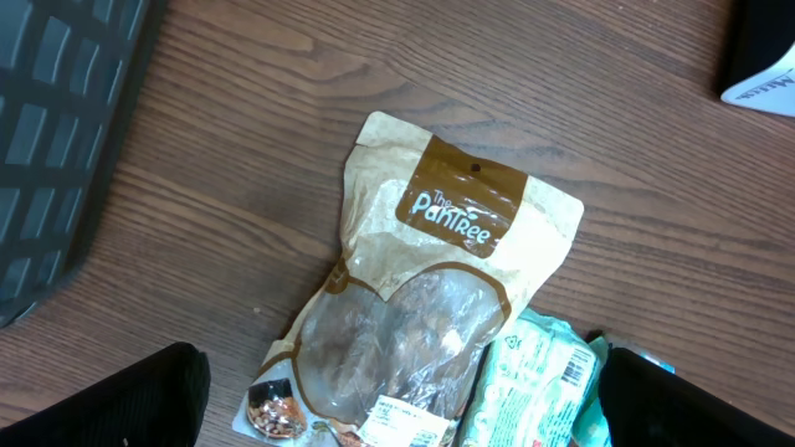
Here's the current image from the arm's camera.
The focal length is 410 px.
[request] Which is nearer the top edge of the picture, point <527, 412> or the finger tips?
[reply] the finger tips
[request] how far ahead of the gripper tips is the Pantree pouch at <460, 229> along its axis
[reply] 154 mm
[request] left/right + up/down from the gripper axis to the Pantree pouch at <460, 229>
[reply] right: 39 mm; down: 41 mm
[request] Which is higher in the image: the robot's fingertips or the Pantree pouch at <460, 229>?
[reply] the Pantree pouch at <460, 229>
